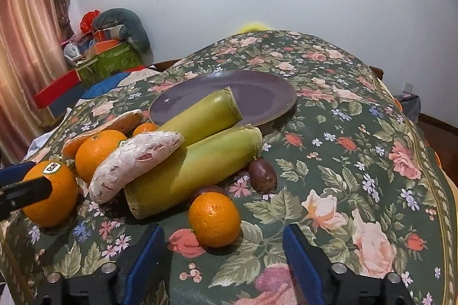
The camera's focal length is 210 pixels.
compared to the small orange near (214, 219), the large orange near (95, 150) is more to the left in this shot.
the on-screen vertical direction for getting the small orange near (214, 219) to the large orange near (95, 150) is up
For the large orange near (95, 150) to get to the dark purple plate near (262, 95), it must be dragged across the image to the right.
